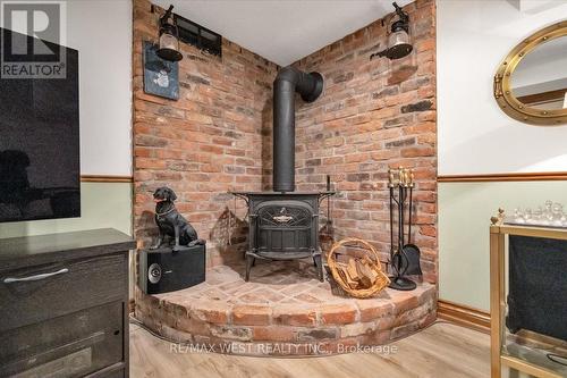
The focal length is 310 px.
the fireplace tool set z-depth: 6.3 feet.
d(the brick hearth at (282, 311), the black dog statue at (171, 221)): 2.7 feet.
the stove pipe at (287, 120) vs the brick hearth nearer: The brick hearth.
nearest to cam (the black dog statue|the spot at (244, 50)): The black dog statue.
estimated depth of the spot at (449, 191): 6.1 feet.
